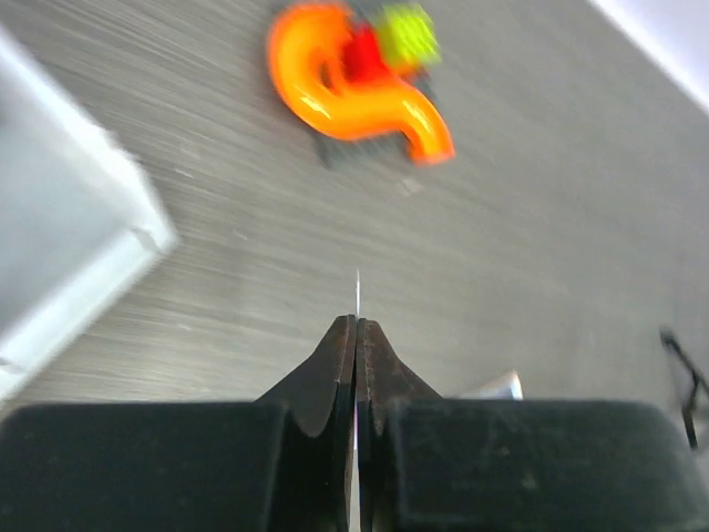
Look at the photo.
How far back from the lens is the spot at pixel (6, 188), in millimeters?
I'd say 266 mm.
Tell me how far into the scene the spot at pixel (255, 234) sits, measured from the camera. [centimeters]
That's 34.6 cm.
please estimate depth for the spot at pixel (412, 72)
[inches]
That's 16.3 in.
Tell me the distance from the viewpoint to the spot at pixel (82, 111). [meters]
Its depth is about 0.293 m.
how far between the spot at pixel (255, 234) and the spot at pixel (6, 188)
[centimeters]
Looks like 14.7 cm.
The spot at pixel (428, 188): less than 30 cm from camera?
no
